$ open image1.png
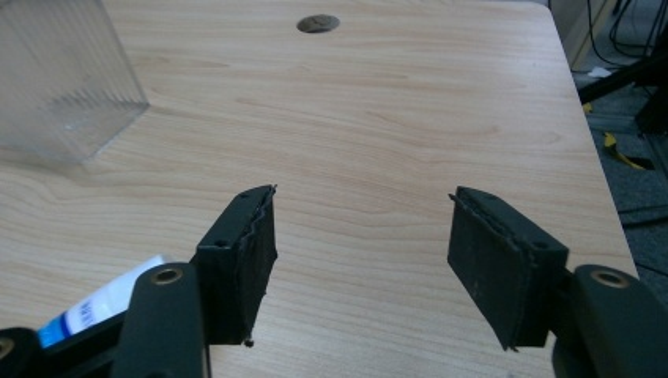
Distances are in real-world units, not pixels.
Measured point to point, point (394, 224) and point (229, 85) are 211 mm apart.
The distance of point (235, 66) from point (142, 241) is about 204 mm.
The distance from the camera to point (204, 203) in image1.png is 226 mm.
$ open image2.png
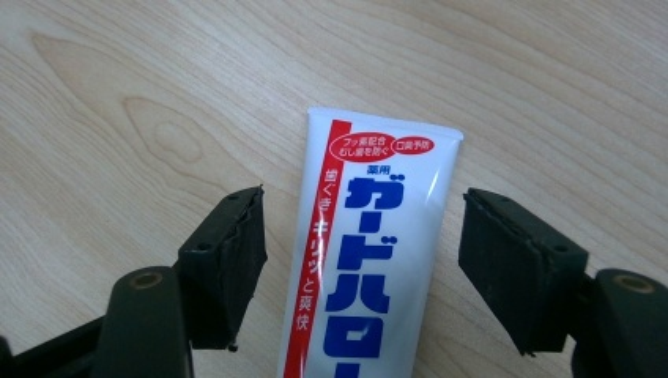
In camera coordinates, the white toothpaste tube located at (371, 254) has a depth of 115 mm.
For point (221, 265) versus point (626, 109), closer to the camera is point (221, 265).
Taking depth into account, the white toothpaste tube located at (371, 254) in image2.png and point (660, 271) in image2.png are 115 mm apart.
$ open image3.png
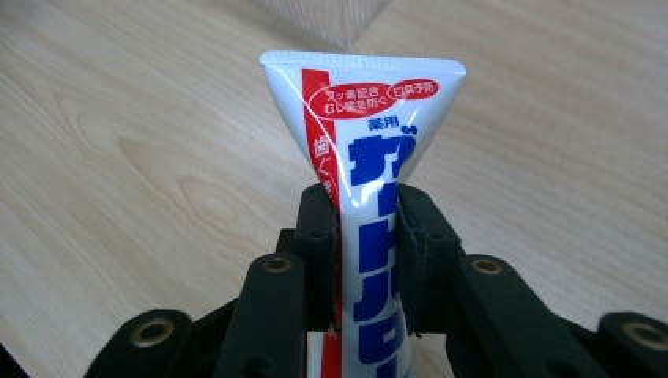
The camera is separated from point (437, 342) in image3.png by 163 mm.
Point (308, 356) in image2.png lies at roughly 105 mm from the camera.
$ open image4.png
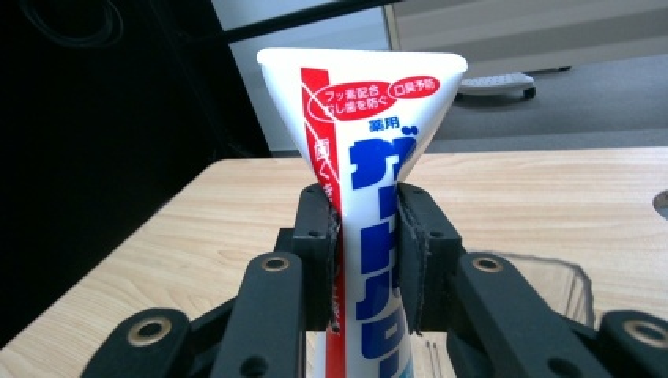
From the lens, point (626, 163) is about 298 mm away.
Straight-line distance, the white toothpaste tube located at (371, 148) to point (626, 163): 324 mm.
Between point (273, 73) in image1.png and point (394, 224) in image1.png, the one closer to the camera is point (394, 224) in image1.png.
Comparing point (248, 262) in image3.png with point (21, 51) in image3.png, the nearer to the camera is point (248, 262) in image3.png.
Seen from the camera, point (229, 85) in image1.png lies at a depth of 319 mm.
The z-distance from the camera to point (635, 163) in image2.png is 136 mm.
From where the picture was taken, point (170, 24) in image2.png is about 156 mm away.
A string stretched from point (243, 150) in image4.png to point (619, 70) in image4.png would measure 1786 mm.
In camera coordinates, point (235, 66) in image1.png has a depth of 341 mm.
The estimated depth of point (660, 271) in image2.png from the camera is 131 mm.
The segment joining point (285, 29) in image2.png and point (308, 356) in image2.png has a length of 132 mm.
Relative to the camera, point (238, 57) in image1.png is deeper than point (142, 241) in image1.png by 144 mm.
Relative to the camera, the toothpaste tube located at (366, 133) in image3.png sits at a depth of 89 mm.
